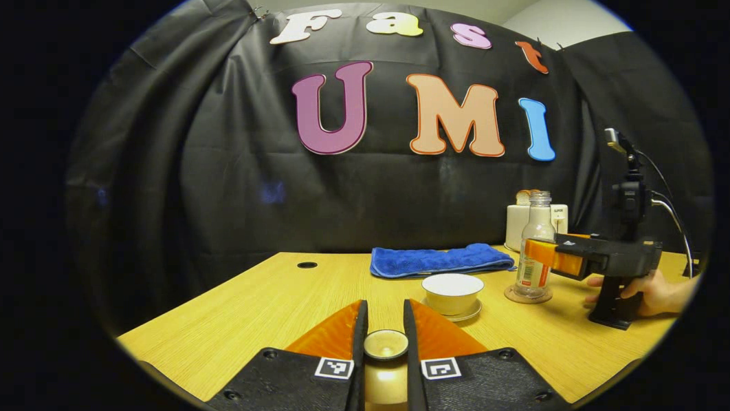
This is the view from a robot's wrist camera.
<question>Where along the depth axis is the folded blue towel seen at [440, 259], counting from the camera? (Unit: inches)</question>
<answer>Approximately 17.3 inches</answer>
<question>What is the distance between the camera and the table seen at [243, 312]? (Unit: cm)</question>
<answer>Approximately 26.0 centimetres</answer>
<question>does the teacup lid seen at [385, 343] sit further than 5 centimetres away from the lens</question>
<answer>Yes</answer>
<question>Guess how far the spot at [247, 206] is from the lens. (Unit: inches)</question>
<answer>Approximately 25.0 inches</answer>
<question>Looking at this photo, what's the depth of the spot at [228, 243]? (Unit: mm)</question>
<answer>Approximately 601 millimetres</answer>
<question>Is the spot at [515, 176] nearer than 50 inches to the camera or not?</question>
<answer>Yes</answer>
